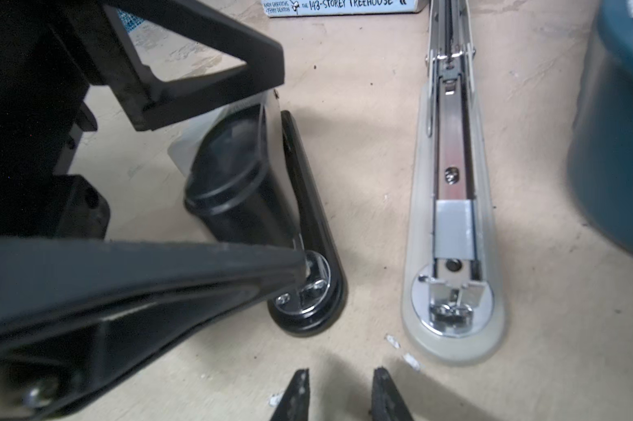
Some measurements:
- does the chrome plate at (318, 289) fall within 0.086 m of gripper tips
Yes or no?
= yes
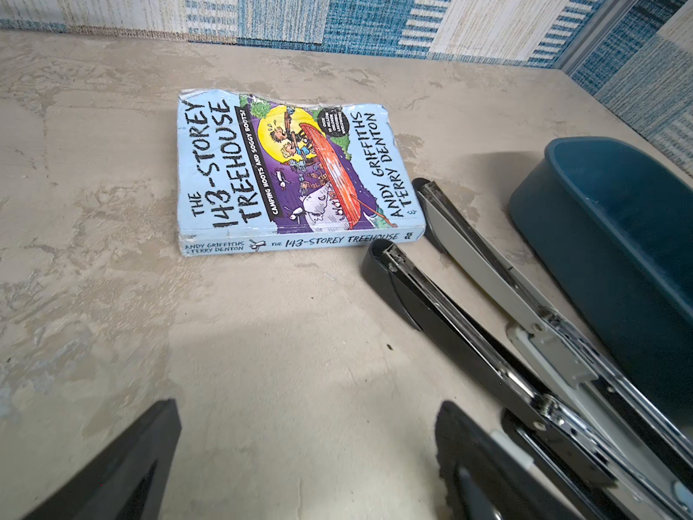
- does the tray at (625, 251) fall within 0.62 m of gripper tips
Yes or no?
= yes
